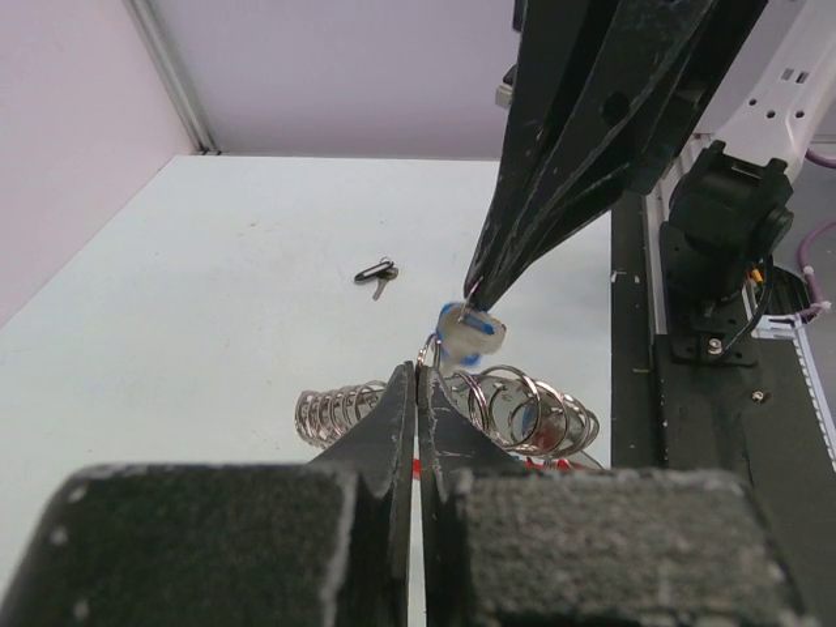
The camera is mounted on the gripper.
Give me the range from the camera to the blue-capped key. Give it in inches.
7.9 inches.
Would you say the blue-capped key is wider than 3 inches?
No.
